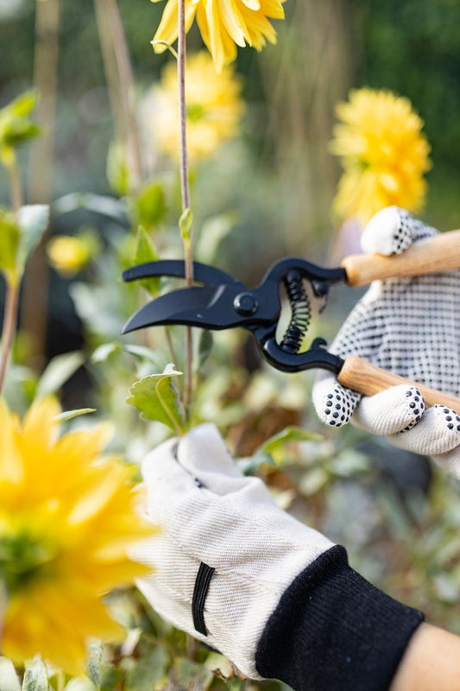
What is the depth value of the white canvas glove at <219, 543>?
0.451 m

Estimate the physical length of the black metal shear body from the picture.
0.123 m

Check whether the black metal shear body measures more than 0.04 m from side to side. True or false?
true

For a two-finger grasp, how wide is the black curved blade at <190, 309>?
0.020 m

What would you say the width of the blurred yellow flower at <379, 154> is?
0.083 m

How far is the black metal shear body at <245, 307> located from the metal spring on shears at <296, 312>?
0.031 m

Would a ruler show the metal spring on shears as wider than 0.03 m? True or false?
false

